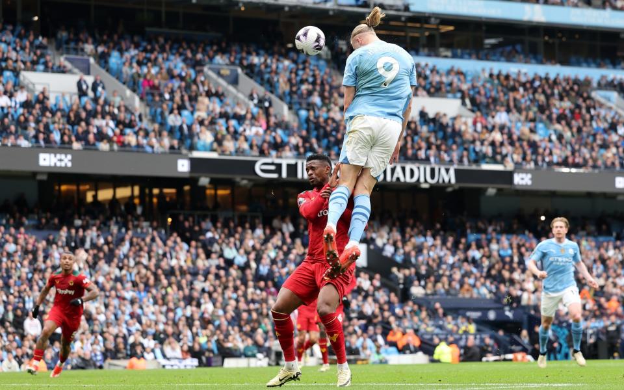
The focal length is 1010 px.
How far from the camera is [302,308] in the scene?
62.5 ft

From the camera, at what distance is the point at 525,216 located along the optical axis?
4034cm

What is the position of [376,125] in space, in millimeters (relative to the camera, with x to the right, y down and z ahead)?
(631, -683, 9992)

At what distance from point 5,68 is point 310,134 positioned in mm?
10250

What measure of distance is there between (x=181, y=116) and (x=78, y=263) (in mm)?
7527

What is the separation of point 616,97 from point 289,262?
20367 millimetres

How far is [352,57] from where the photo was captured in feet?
33.1

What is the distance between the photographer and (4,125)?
98.5 feet

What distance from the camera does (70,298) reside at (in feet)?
58.6

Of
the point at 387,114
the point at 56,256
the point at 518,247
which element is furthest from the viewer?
the point at 518,247

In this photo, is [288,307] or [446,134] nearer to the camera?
[288,307]

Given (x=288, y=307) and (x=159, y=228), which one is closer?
(x=288, y=307)

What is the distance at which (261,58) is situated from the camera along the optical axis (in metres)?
38.7

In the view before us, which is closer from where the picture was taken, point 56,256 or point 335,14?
point 56,256

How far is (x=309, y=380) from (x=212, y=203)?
890 inches

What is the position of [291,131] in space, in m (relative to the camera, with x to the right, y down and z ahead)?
(-0.70, -2.16, 34.56)

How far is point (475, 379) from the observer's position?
12.7m

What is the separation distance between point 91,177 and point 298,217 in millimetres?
7214

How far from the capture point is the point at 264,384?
38.8ft

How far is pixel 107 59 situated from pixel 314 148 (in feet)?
26.5

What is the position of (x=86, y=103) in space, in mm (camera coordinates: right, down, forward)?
(-7045, -2869, 31609)

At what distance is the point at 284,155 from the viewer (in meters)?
33.3

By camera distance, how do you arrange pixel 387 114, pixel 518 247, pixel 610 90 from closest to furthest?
pixel 387 114, pixel 518 247, pixel 610 90
